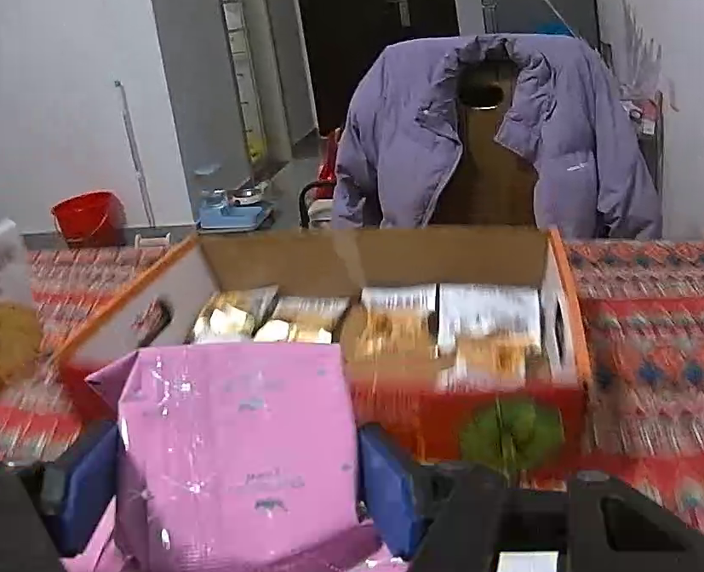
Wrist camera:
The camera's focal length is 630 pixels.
How far is point (202, 25) from where the picture was taken? Tell me briefly. Answer: The camera is separated from point (202, 25) by 3051 millimeters.
closer to camera: the pink snack bag at (237, 454) or point (227, 64)? Answer in a sentence. Answer: Between the pink snack bag at (237, 454) and point (227, 64), the one that comes first in depth is the pink snack bag at (237, 454).
Is point (298, 301) less than 1100 millimeters away from where the picture was taken? Write 1 for yes and 0 for no. Answer: 1
In three-dimensional space, how far apart are the pink snack bag at (237, 454) and point (328, 398)? Answer in a sentence. Answer: The 3D distance between the pink snack bag at (237, 454) and point (328, 398) comes to 23 millimeters.
How far does the camera sit from point (652, 405)? Tell me briefly. Answer: In camera coordinates, point (652, 405) has a depth of 384 millimeters.
